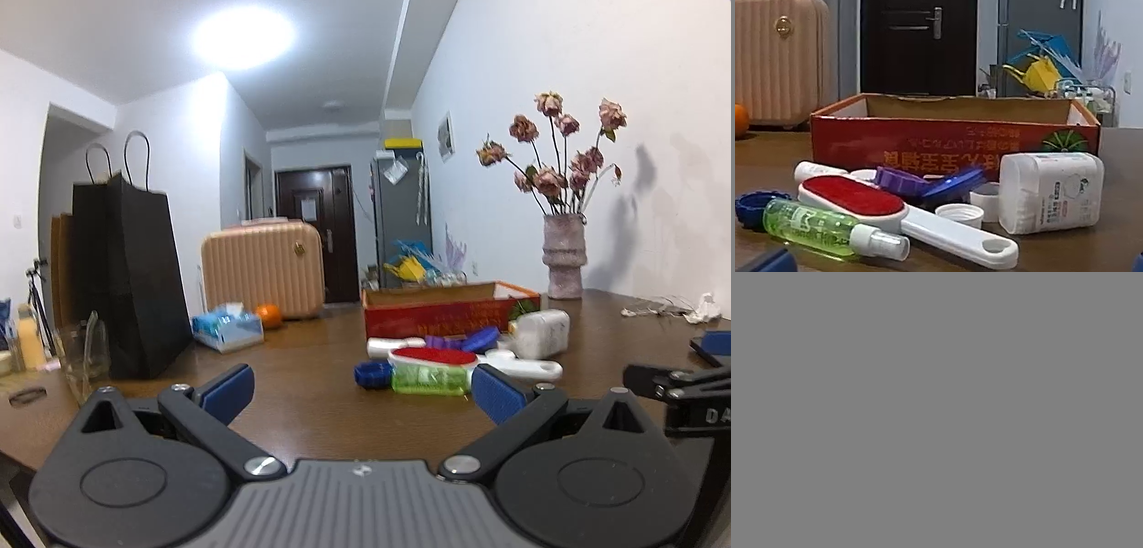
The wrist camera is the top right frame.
<question>Width across the white jar seen at column 1051, row 193, please.
(A) 72.7 cm
(B) 36.4 cm
(C) 9.1 cm
(D) 18.3 cm</question>
<answer>C</answer>
<question>Ranking the white jar seen at column 1051, row 193 and the red cardboard box seen at column 955, row 127 by distance from the camera, which comes out farther?
(A) the white jar
(B) the red cardboard box</question>
<answer>B</answer>
<question>Could you figure out which of the green spray bottle seen at column 827, row 227 and the peach suitcase seen at column 747, row 65 is farther away?
(A) the peach suitcase
(B) the green spray bottle</question>
<answer>A</answer>
